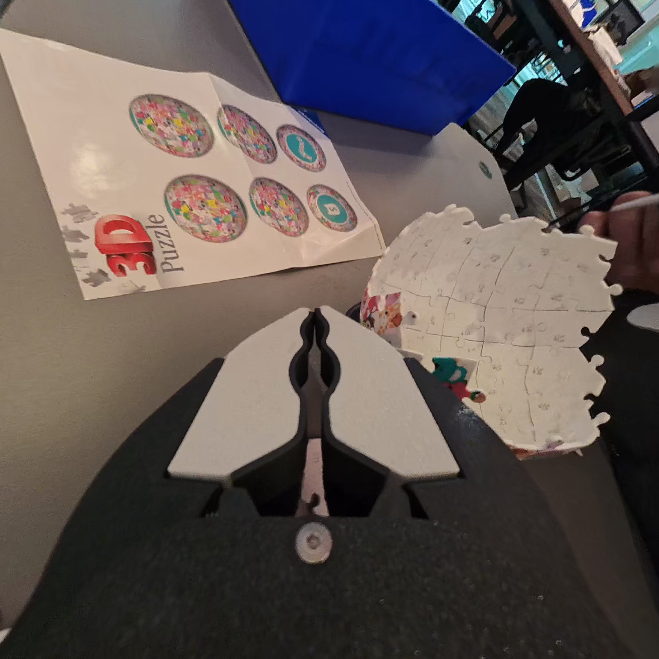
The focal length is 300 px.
Calculate the distance from pixel (x=611, y=382) to pixel (x=629, y=213). [mm]
Answer: 232 mm
Where along the depth axis is pixel (x=611, y=382), counting from the camera? [mm]
Answer: 367 mm
camera to pixel (x=629, y=213) distance pls
[mm]
Answer: 226 mm
How far does the camera sit from pixel (x=280, y=236)? [mm]
Answer: 195 mm
